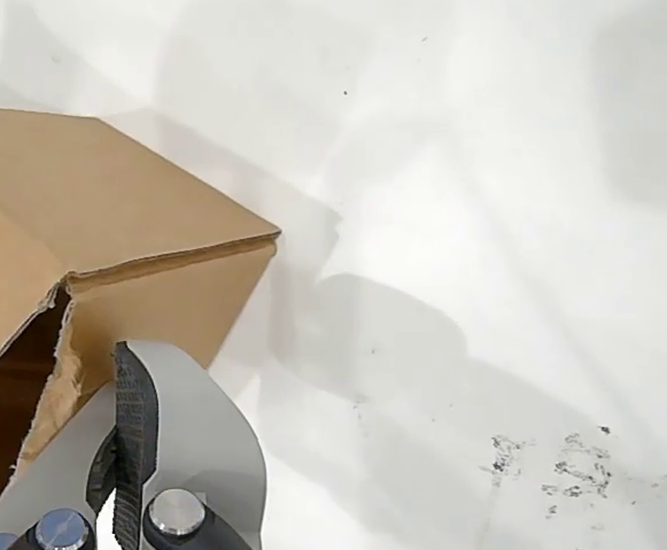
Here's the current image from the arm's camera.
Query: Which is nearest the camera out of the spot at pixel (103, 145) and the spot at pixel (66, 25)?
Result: The spot at pixel (103, 145) is closer to the camera.
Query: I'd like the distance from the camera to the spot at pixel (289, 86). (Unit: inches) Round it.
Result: Around 6 inches.
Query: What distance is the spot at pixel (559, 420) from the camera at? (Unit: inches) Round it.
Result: That's 5 inches.
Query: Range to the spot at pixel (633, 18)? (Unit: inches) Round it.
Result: Approximately 5 inches.
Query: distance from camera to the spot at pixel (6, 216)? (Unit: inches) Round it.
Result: Depth: 4 inches.
